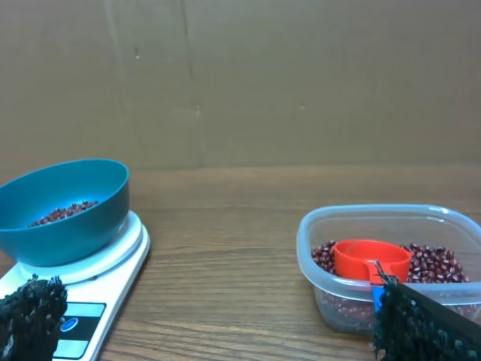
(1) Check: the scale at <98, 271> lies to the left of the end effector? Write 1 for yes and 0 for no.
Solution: 1
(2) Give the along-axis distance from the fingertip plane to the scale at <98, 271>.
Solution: 20.0 cm along the approach axis.
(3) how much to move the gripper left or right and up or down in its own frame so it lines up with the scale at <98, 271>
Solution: It's 13.5 cm to the left and 16.1 cm down.
